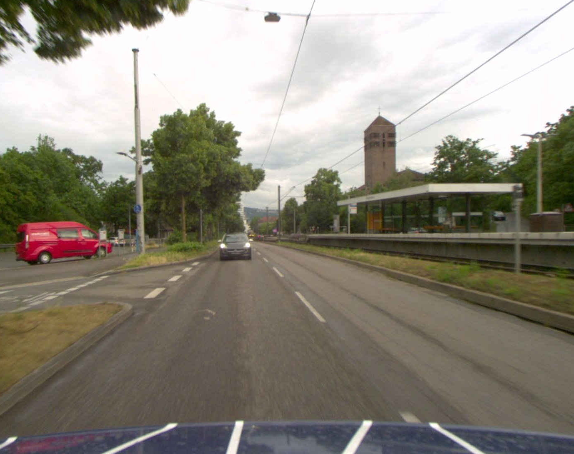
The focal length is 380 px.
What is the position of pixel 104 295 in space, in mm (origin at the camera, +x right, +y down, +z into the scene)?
(-5067, 1857, 9766)

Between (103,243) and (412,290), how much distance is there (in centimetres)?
1863

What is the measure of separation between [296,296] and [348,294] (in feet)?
4.23

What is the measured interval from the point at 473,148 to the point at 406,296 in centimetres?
5887

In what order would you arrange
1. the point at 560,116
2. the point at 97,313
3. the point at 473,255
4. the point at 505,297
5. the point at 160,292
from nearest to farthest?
1. the point at 97,313
2. the point at 505,297
3. the point at 160,292
4. the point at 473,255
5. the point at 560,116

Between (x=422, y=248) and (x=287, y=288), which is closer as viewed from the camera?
(x=287, y=288)

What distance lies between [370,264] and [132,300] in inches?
360

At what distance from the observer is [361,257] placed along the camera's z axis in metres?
16.5

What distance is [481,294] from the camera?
8.25 metres

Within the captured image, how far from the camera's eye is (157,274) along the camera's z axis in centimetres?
1406

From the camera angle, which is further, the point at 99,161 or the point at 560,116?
the point at 99,161

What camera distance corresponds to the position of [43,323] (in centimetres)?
562

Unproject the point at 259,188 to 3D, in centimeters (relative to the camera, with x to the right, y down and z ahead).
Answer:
(-301, -377, 3689)

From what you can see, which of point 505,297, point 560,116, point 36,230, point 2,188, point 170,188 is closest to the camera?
point 505,297

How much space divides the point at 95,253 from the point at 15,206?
21.7 meters

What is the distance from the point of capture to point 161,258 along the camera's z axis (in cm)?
1769

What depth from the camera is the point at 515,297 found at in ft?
24.6

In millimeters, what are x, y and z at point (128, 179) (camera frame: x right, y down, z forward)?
(-28772, -8515, 64788)

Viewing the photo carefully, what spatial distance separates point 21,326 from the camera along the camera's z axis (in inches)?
203

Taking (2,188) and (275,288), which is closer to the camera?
(275,288)

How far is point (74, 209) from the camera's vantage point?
43898mm

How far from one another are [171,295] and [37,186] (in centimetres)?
3743

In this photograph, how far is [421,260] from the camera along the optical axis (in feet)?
52.8
